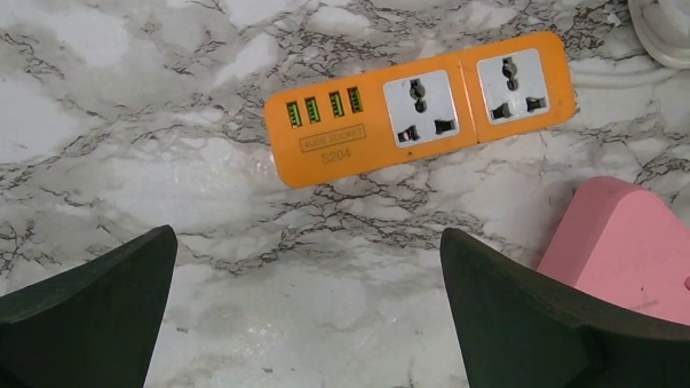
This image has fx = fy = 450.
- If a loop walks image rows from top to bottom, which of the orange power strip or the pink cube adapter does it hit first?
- the orange power strip
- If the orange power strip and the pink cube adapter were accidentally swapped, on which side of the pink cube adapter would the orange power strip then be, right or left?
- right
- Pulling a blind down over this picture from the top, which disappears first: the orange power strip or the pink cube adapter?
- the orange power strip
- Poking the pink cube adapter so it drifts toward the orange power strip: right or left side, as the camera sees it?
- right
